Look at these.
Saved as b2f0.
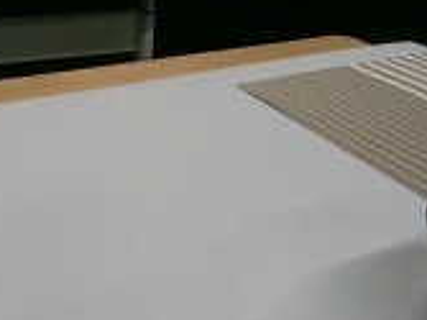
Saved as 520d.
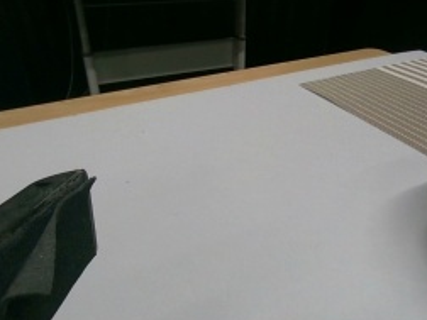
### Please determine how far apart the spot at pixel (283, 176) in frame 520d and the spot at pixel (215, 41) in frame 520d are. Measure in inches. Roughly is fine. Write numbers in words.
sixty-four inches

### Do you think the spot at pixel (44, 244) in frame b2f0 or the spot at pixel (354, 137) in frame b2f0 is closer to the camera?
the spot at pixel (44, 244) in frame b2f0

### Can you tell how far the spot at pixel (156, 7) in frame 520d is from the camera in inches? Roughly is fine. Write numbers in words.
sixty-five inches

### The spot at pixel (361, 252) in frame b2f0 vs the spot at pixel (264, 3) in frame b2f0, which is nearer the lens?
the spot at pixel (361, 252) in frame b2f0

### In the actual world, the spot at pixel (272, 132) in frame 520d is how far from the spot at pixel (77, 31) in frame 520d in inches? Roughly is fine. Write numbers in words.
fifty-six inches

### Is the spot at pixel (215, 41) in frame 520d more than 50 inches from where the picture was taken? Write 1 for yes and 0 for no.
1

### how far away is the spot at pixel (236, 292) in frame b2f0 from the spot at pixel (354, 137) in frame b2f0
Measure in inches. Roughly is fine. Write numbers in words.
nine inches

